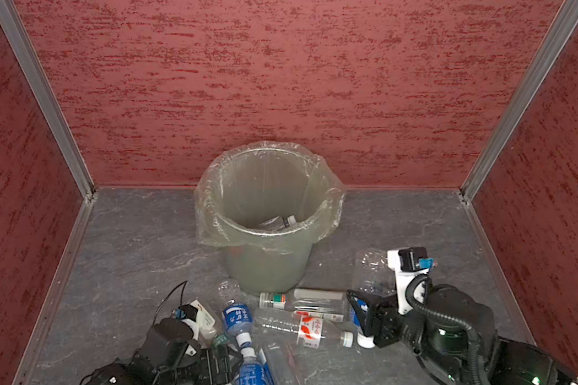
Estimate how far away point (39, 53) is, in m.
0.944
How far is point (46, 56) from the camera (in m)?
0.951
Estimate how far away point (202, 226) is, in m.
0.844
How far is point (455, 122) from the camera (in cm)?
108.5
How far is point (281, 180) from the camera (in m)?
0.950
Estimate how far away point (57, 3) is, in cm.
85.3
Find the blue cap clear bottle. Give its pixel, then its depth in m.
(282, 363), 0.867 m
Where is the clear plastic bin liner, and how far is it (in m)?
(253, 198), 1.023 m
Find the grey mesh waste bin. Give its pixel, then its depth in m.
(268, 205), 1.008 m
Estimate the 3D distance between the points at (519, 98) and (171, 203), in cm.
97.7
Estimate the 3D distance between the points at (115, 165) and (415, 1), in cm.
90.4
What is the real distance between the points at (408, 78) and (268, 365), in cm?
75.3
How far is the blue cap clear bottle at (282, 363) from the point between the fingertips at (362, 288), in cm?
30.6
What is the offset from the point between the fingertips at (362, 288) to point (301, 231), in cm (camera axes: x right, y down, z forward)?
-8.9, -9.4, 11.6
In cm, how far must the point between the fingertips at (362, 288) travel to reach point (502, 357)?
22.7
